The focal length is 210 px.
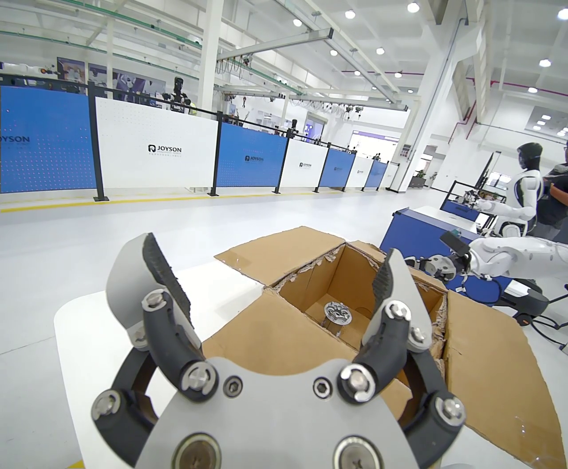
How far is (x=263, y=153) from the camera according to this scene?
3.640m

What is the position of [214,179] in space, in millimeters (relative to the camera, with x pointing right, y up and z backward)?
(-934, 917, -3201)

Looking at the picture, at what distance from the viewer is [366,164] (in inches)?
250.55

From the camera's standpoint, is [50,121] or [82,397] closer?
[82,397]

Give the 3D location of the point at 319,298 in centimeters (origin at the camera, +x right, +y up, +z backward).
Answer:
(10.8, -14.6, -53.7)

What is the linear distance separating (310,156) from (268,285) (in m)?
4.646

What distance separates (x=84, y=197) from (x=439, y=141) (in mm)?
11976

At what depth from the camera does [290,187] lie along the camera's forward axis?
178.32 inches

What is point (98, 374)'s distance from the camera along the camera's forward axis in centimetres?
28.7

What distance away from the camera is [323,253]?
0.430 m

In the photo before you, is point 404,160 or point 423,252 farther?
point 404,160

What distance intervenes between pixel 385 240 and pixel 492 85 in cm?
1174.7

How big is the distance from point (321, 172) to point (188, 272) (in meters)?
4.966

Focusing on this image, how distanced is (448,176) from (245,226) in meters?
10.495

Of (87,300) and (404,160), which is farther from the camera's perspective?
(404,160)

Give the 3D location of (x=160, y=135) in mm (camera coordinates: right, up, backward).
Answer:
(-1362, 1233, -2435)

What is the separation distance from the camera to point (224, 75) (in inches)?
299.99

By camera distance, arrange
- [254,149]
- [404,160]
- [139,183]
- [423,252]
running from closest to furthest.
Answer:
[423,252]
[139,183]
[254,149]
[404,160]

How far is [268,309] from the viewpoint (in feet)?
0.870

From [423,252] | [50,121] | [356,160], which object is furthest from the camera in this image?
[356,160]

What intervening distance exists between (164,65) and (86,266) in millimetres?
9211

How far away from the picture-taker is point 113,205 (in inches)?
88.26

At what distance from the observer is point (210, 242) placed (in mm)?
2050
